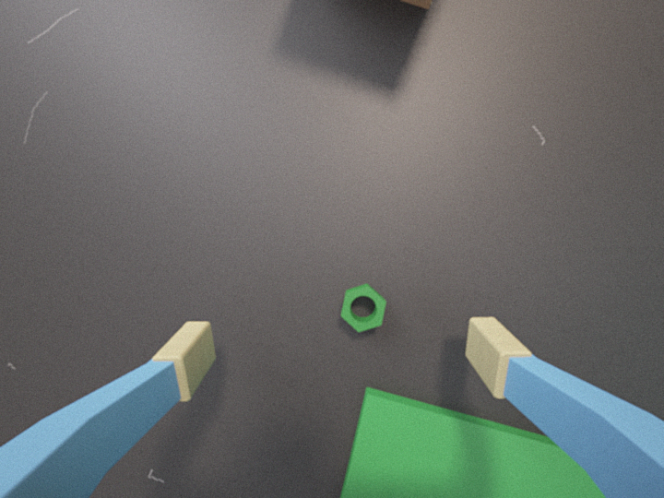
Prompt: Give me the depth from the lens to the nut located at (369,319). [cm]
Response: ~11.4cm

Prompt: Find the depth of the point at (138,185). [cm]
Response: ~12.9cm

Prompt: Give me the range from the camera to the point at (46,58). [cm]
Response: ~13.4cm

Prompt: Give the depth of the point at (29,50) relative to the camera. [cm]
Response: ~13.4cm

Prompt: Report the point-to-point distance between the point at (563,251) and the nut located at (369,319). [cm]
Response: ~8.2cm

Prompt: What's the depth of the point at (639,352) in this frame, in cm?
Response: ~11.1cm

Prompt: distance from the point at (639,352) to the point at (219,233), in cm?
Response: ~17.6cm

